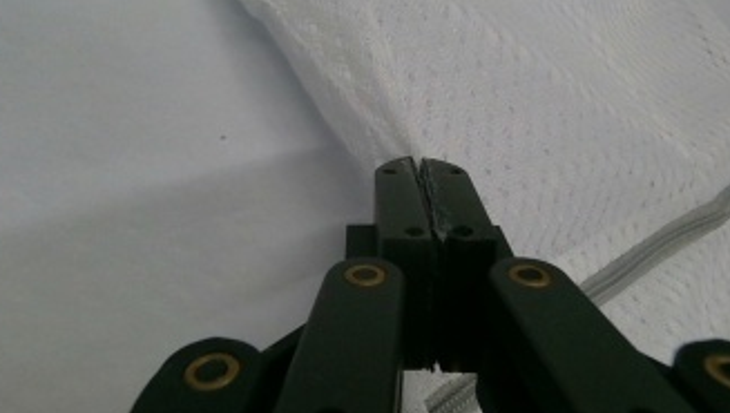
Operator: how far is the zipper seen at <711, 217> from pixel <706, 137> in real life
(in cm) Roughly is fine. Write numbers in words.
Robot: Five centimetres
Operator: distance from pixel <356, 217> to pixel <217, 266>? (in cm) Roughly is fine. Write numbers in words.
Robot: Four centimetres
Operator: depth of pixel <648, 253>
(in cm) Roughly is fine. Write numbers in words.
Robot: Twenty-one centimetres
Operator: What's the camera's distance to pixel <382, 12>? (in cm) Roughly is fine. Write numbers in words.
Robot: Eighteen centimetres
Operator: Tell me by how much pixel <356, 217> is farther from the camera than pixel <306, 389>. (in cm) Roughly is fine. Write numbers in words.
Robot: Nine centimetres
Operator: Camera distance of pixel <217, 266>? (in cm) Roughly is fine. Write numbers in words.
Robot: Thirteen centimetres
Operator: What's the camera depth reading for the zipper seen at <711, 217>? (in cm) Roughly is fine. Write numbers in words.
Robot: Twenty-four centimetres
